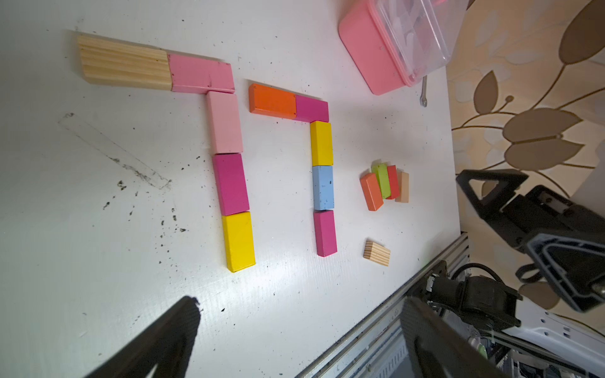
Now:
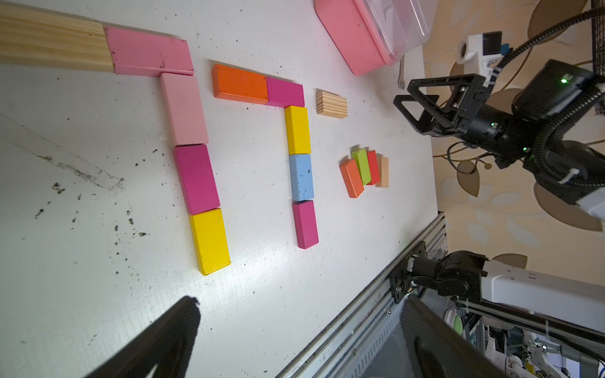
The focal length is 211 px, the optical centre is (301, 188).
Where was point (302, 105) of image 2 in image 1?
[326, 120]
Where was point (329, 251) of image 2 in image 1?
[346, 262]
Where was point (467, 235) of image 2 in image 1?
[492, 259]
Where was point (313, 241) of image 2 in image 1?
[331, 250]
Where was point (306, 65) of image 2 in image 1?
[332, 83]
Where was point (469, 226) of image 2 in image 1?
[496, 249]
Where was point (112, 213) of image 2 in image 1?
[160, 210]
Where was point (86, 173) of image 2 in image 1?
[143, 174]
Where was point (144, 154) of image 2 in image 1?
[189, 160]
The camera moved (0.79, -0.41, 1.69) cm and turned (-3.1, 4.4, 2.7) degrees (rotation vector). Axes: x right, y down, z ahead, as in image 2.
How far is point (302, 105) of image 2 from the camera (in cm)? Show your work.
Same point in image 1: (326, 120)
Lens distortion: small
With the camera's turn undone = (326, 120) rotated by (3.1, -4.4, -2.7) degrees = (306, 107)
Parallax in x = 306 − 302 = 4 px, too small to triangulate
Estimated depth ≈ 29.4 cm
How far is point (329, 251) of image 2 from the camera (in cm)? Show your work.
Same point in image 1: (346, 262)
Lens distortion: small
With the camera's turn undone = (346, 262) rotated by (3.1, -4.4, -2.7) degrees = (332, 247)
Parallax in y = 247 − 251 = -4 px, too small to triangulate
Estimated depth ≈ 34.3 cm
